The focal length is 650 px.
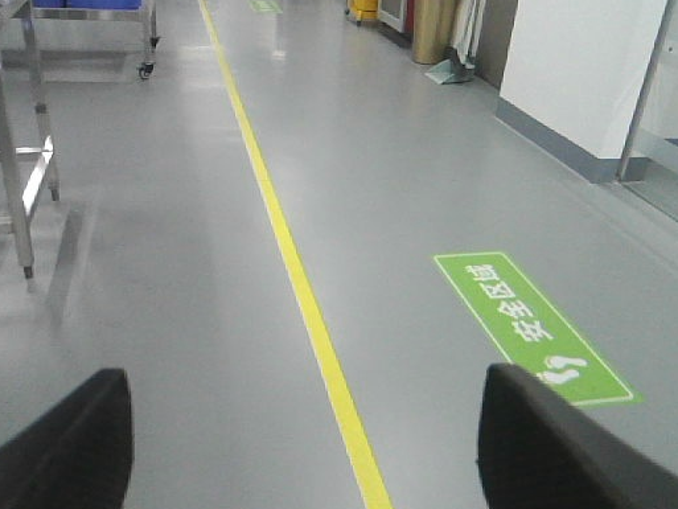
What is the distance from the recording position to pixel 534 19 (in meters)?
3.297

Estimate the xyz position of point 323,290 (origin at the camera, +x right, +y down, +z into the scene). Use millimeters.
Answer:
(-49, 110, 2007)

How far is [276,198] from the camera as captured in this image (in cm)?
256.9

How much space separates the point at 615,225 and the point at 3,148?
7.053 feet

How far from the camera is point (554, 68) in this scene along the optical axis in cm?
315.6

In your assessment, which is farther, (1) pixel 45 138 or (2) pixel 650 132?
(2) pixel 650 132

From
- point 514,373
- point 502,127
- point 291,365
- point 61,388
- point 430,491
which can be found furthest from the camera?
point 502,127

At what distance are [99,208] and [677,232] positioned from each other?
2179 mm

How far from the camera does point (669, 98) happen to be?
2649 mm

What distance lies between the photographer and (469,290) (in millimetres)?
2072

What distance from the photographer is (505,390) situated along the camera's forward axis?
12.2cm

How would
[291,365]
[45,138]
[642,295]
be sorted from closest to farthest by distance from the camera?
[291,365], [642,295], [45,138]

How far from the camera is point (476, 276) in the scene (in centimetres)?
214.3

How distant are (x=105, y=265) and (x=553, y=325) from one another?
137.7cm

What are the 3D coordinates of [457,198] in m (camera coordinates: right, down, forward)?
(0.487, -0.228, 2.695)

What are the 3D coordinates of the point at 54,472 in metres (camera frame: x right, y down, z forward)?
(-0.040, 0.031, 0.092)

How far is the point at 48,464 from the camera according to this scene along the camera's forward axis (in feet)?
0.297

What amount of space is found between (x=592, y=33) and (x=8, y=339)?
2.571 meters

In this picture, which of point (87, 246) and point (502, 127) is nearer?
point (87, 246)

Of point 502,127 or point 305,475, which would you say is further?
point 502,127

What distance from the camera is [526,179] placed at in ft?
9.598

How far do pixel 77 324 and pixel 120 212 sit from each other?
0.702 metres

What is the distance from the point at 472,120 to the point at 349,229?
158.3 cm
